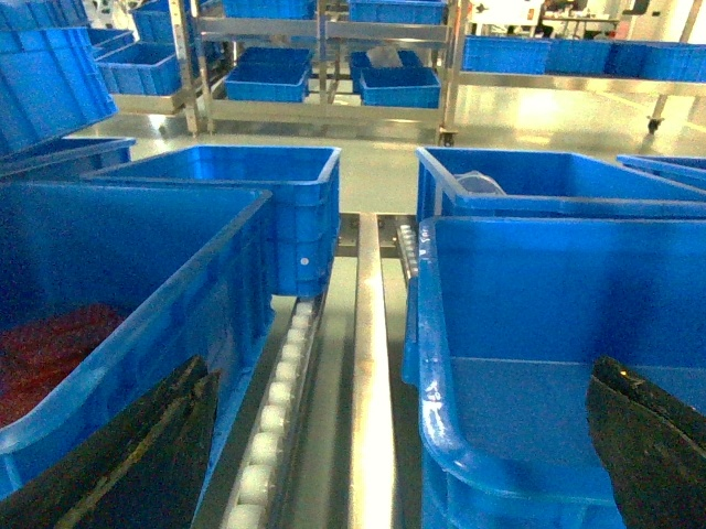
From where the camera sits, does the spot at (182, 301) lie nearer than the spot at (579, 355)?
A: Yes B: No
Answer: A: Yes
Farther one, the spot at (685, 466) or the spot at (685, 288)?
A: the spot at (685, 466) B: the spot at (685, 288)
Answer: B: the spot at (685, 288)
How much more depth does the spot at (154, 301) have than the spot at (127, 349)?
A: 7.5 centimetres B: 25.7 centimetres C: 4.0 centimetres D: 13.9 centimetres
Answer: C: 4.0 centimetres
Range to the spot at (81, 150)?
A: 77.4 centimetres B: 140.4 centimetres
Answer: A: 77.4 centimetres
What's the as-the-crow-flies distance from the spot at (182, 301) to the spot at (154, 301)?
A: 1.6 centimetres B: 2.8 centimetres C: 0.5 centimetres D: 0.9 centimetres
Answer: B: 2.8 centimetres
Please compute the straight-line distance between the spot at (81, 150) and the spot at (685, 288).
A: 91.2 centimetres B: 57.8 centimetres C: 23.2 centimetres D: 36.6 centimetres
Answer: A: 91.2 centimetres
